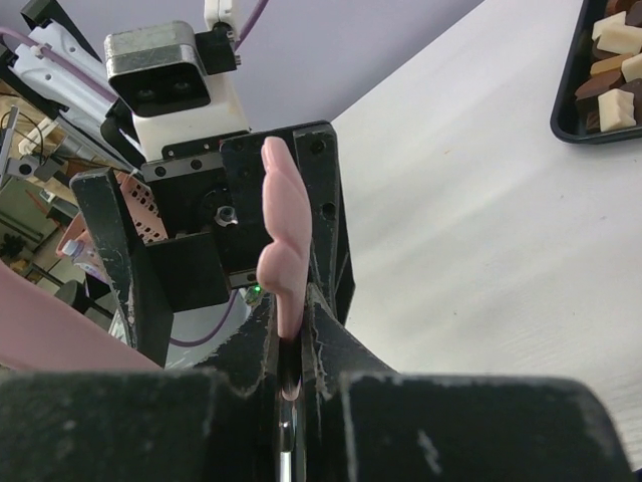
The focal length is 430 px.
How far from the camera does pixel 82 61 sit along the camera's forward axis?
1.265ft

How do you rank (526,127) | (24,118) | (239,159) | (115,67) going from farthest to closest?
1. (24,118)
2. (526,127)
3. (239,159)
4. (115,67)

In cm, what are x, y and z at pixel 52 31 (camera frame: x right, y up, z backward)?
(-24.7, 19.3, -38.3)

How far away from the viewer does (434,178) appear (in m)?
0.517

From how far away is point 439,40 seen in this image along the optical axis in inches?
27.73

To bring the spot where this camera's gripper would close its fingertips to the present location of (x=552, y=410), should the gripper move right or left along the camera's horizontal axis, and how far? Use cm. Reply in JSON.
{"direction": "right", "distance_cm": 2.7}

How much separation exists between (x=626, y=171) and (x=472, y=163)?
0.151 meters

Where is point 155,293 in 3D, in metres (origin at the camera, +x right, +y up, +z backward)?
(-0.093, -0.030, -0.238)

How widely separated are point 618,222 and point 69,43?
49.5cm

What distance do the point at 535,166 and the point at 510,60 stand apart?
19.8 cm

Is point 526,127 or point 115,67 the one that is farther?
point 526,127

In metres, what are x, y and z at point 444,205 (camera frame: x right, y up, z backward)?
(0.135, 0.039, -0.482)

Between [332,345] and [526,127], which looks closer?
[332,345]

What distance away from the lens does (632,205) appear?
1.139ft

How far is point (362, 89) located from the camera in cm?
80.6

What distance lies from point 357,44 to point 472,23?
187mm

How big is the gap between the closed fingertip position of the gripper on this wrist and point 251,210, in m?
0.101

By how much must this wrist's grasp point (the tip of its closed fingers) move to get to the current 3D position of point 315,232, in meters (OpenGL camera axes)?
(0.007, 0.022, -0.070)

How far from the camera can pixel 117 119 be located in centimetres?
28.5

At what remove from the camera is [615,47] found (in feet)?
1.392

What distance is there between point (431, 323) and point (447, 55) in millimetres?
446

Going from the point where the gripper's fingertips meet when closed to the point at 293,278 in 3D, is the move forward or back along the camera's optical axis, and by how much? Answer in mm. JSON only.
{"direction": "back", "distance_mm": 47}

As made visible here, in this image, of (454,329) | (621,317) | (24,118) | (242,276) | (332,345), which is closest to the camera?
(332,345)

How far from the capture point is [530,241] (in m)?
0.387

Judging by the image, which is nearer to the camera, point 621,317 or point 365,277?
point 621,317

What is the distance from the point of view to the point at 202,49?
19.6cm

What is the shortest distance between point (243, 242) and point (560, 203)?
0.290 m
